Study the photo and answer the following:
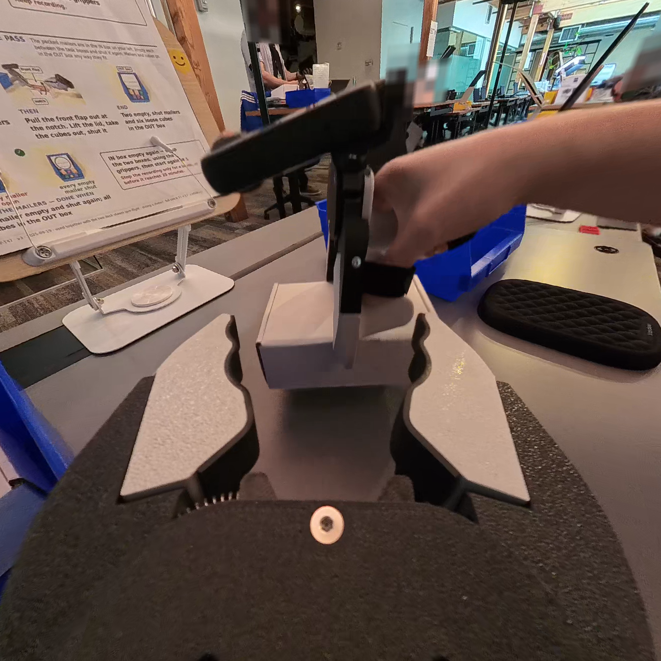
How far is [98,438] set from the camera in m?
0.07

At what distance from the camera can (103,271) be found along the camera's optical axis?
2298mm

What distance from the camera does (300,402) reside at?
0.29 m

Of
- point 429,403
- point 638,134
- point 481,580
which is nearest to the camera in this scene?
point 481,580

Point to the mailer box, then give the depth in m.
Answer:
[304,343], 0.225 m

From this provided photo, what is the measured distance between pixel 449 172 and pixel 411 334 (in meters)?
0.11

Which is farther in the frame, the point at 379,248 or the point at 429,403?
the point at 379,248

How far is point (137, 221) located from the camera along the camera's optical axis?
12.67 inches

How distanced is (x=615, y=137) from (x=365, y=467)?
25.8 centimetres

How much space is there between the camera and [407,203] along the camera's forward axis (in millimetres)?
183

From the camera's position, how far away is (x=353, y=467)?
0.23m

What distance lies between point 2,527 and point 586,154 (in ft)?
1.34

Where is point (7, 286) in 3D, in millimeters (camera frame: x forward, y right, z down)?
(2197, -2562, -348)

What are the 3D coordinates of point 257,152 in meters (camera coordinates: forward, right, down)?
(0.164, -0.043, -0.105)

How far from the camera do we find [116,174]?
1.050 ft

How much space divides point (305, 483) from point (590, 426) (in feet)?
0.84

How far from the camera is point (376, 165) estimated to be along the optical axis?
4.748ft

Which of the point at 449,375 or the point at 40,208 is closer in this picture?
the point at 449,375
